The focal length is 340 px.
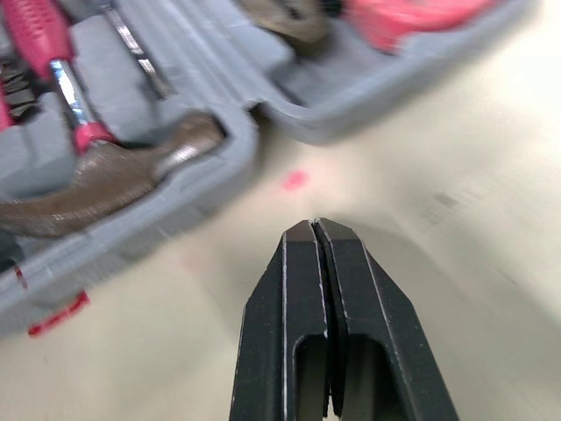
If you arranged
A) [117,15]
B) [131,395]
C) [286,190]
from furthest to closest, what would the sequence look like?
[117,15], [286,190], [131,395]

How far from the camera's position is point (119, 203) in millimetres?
100

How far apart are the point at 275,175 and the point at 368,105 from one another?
38mm

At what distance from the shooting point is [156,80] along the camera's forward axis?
12.5 centimetres

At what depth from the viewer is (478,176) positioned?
110 mm

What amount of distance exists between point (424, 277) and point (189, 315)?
0.228 ft

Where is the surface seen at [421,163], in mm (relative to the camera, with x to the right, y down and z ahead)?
(47, -16, 114)

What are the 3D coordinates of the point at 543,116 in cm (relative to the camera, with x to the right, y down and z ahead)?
(9.0, -3.2, 11.6)

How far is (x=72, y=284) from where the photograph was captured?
9.8 cm

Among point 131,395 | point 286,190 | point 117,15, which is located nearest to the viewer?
point 131,395

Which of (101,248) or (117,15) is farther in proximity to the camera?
(117,15)

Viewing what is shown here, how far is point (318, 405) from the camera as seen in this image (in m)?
0.060

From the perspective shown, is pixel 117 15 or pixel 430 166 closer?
pixel 430 166

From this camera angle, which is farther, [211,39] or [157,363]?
[211,39]

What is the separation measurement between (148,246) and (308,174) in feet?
0.185

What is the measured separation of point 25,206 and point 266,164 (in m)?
0.074

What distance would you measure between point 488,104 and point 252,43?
0.086 metres

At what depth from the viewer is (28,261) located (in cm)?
9.5

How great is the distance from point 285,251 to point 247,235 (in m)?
0.036

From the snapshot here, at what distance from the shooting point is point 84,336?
0.105m

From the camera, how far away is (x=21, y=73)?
0.443 ft

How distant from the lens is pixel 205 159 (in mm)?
104

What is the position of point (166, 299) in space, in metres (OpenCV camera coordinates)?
(-0.035, 0.027, 0.106)
